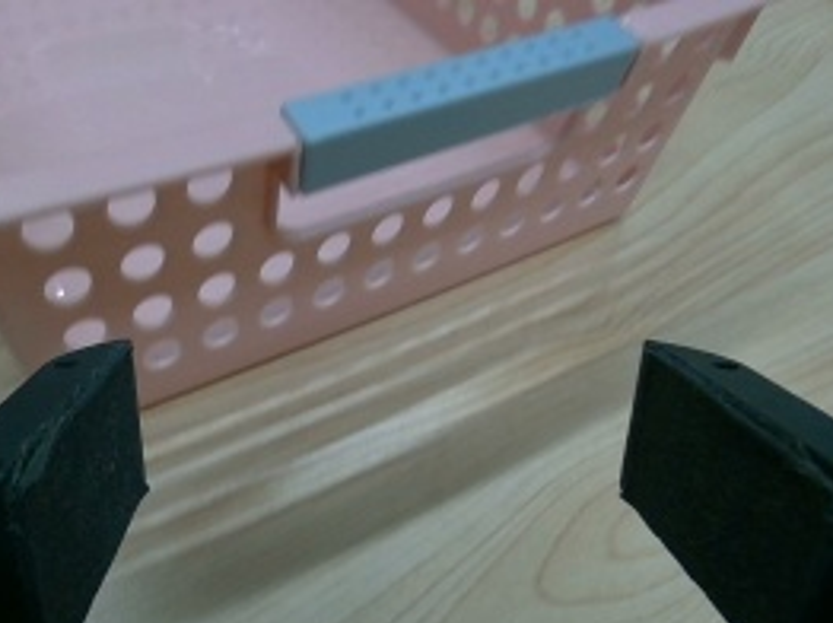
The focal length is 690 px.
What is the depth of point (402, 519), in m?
0.17
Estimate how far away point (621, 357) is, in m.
0.20
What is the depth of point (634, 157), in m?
0.20
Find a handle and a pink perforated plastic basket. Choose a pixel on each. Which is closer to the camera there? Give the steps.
Handle: pixel (370, 125), depth ≈ 12.0 cm
Pink perforated plastic basket: pixel (77, 135), depth ≈ 24.2 cm
Depths: 12.0 < 24.2
Answer: handle
